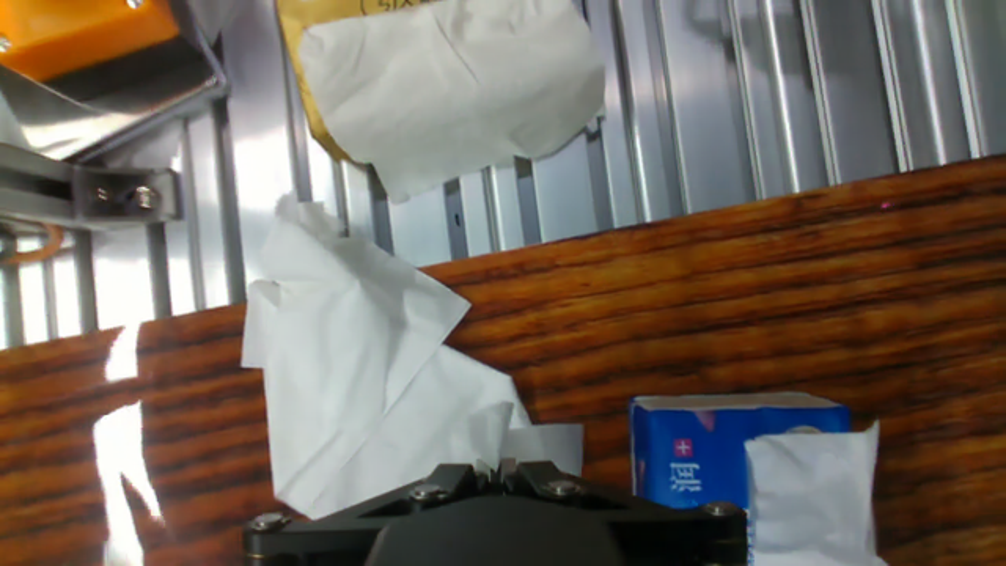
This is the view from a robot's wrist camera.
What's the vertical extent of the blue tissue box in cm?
In this pose, the height of the blue tissue box is 4.9 cm.
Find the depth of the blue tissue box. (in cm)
The blue tissue box appears at a camera distance of 32.0 cm.
